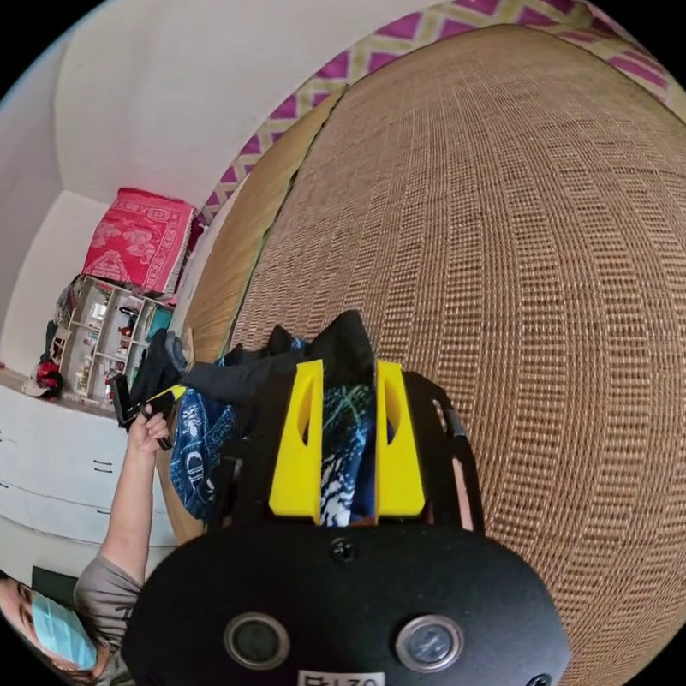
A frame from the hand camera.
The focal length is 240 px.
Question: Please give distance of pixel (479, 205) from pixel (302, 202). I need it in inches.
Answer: 21.6 inches

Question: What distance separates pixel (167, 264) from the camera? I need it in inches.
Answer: 92.5 inches

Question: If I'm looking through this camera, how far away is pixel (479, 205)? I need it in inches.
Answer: 10.2 inches

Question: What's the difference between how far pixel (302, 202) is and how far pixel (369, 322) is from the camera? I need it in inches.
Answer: 12.9 inches

